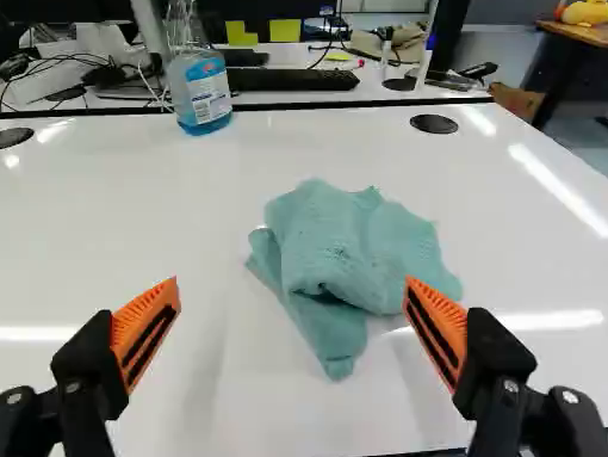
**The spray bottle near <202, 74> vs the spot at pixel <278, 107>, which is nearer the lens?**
Pretty sure it's the spray bottle near <202, 74>.

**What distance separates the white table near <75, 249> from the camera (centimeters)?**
Approximately 29.0 centimeters.

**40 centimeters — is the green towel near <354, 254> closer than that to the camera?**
Yes.

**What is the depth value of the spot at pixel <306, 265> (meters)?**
Approximately 0.211 meters.

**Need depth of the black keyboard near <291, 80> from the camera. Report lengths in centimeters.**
Close to 65.3 centimeters.

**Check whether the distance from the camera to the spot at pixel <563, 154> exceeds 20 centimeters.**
Yes.

